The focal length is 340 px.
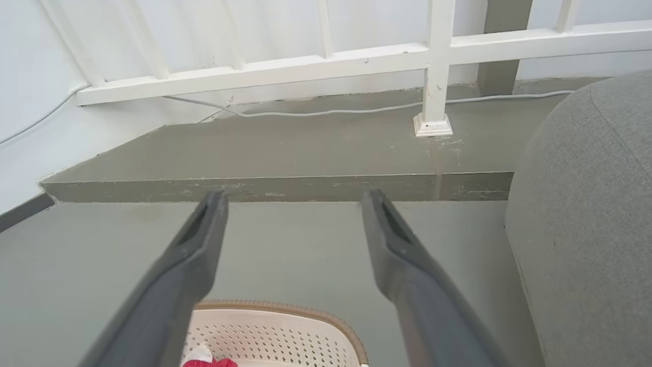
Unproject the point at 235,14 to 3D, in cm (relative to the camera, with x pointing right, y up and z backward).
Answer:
(-23.8, 44.8, -85.1)

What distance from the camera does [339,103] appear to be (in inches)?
35.78

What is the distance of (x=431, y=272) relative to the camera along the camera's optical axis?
81mm

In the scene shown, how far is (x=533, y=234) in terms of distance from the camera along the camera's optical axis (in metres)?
0.410

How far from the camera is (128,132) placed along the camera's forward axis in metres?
0.903

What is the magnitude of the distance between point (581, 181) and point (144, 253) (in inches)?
29.05

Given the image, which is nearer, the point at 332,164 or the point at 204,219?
the point at 204,219

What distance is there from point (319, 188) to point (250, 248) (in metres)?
0.188

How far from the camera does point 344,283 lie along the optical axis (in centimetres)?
58.7

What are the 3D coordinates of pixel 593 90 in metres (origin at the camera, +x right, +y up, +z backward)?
(0.272, 0.095, -0.368)

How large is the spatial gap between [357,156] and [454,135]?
0.671 ft

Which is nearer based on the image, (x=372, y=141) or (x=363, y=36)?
(x=372, y=141)

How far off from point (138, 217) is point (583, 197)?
0.829m

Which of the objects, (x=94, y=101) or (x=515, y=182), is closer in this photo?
(x=515, y=182)

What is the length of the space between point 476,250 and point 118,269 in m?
0.698

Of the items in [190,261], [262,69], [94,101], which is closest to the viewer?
[190,261]

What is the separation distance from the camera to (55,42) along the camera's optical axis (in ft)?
2.266

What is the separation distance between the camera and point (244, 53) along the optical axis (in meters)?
0.907

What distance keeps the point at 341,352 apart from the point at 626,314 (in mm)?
279

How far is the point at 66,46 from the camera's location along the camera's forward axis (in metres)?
0.707

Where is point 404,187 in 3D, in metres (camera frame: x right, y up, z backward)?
(0.153, -0.008, -0.685)

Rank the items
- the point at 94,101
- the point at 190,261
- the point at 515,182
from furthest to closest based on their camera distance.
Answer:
the point at 94,101
the point at 515,182
the point at 190,261

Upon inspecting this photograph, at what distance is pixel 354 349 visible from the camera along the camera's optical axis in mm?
373
